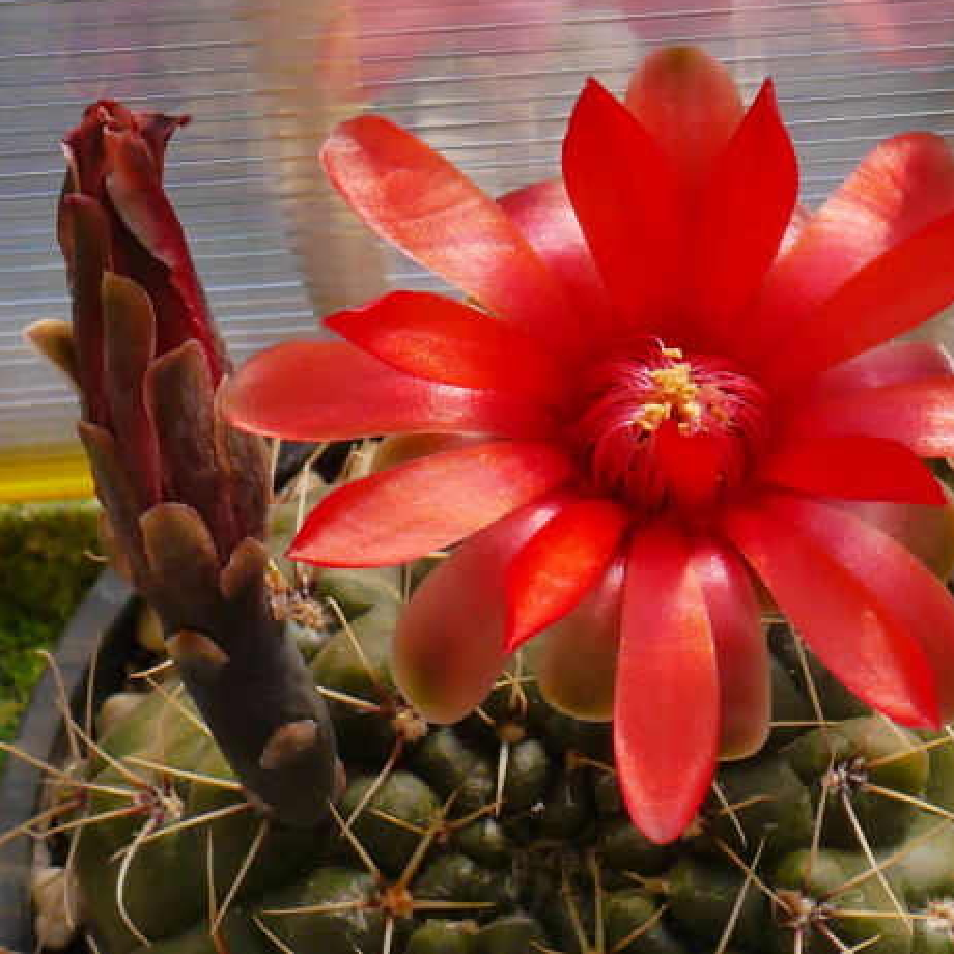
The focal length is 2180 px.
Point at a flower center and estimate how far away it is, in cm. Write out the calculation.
Position in the image: (641, 422)
Edges: (571, 428), (768, 426)
Size in pixels = √((768 − 571)² + (428 − 426)²) = 197 px
Actual size ≈ 1.1 cm
Depth = focal length × actual size ÷ size in pixels = 2180 × 1.1 ÷ 197 = 12.2 cm
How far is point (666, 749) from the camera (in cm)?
11.4
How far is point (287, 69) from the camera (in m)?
0.170
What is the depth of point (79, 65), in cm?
16.4
